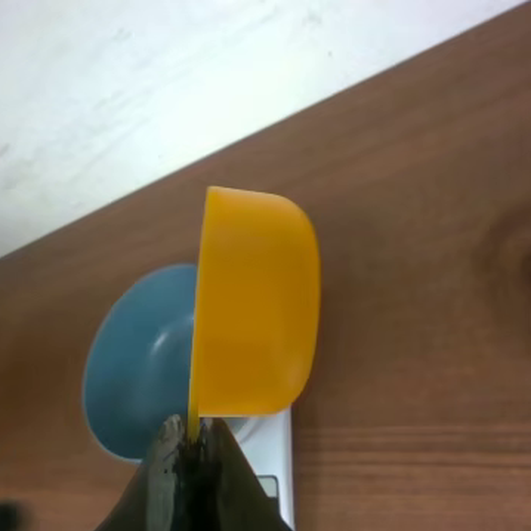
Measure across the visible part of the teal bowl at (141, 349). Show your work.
Actual size ≈ 15.9 cm
Edge pixels: (131, 460), (143, 279)
Size in pixels = sqrt((143 - 131)^2 + (460 - 279)^2) = 181 px
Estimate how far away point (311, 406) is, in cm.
40.1
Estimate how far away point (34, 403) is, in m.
0.644
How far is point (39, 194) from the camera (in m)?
0.769
